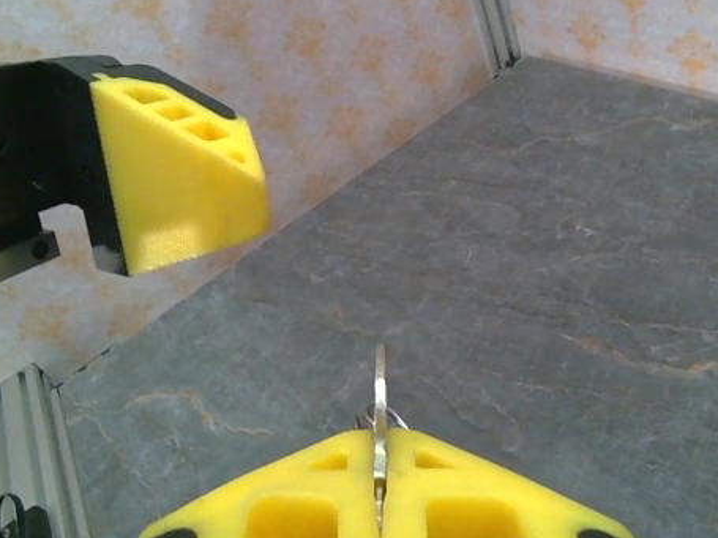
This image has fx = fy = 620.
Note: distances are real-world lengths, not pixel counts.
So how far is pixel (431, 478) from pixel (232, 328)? 22.8 inches
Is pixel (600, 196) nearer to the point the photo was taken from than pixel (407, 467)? No
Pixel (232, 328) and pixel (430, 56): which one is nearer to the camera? Pixel (232, 328)
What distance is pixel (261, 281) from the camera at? 26.7 inches
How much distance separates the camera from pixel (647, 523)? 14.4 inches
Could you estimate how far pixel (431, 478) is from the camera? 3.0 inches
